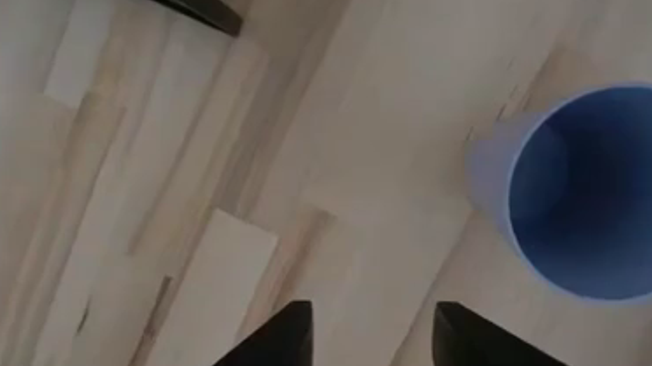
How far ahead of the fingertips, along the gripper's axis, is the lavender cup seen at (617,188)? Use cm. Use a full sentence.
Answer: The approach depth from the fingertips to the lavender cup seen at (617,188) is about 15.7 cm.
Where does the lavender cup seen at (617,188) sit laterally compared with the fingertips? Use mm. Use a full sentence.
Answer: With respect to the gripper tips, the lateral displacement of the lavender cup seen at (617,188) is 124 mm to the right.
